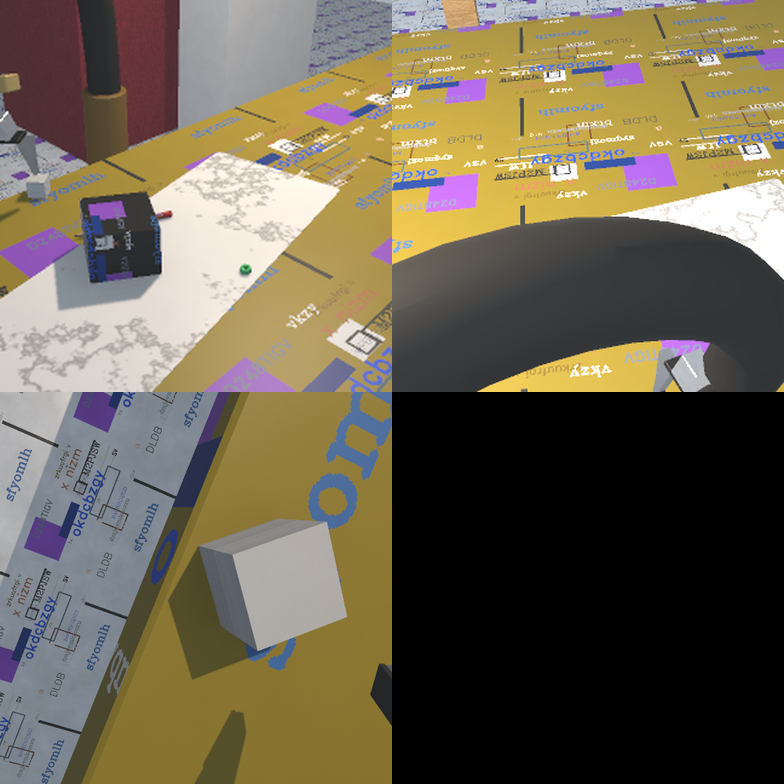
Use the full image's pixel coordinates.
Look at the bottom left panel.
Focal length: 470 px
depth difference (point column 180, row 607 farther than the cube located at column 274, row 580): 0.02 m
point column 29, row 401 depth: 0.70 m
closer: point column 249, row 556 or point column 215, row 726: point column 249, row 556
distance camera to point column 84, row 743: 0.17 m
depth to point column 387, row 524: 0.17 m
